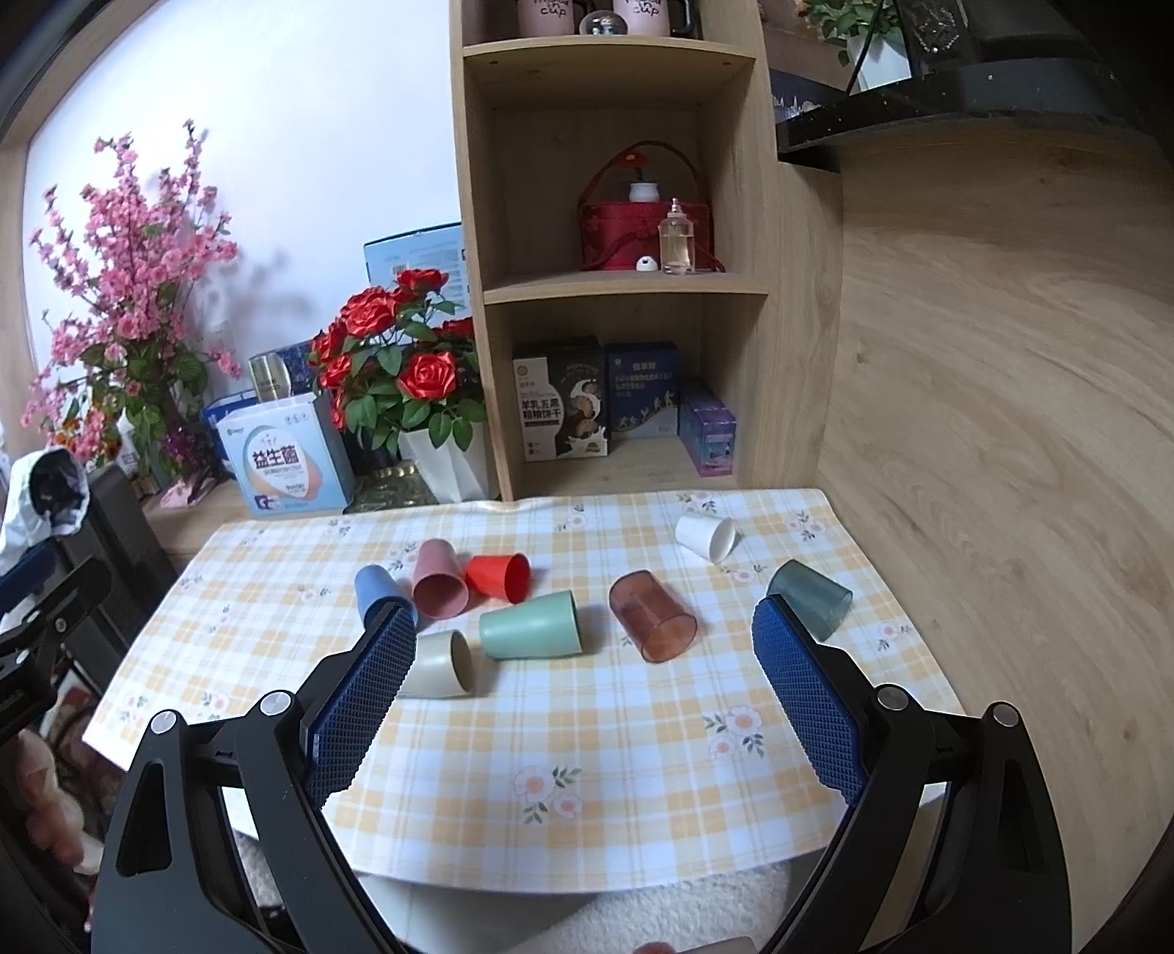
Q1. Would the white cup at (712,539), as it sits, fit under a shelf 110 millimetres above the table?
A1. yes

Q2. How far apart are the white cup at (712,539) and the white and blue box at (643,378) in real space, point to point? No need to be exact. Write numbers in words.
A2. four hundred sixty millimetres

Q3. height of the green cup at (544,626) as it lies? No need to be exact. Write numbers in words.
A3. seventy-two millimetres

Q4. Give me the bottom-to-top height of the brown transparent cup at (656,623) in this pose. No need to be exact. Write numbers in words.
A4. sixty-seven millimetres

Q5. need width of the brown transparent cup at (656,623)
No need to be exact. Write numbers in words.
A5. sixty-two millimetres

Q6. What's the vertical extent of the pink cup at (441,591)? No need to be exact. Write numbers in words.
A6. seventy-one millimetres

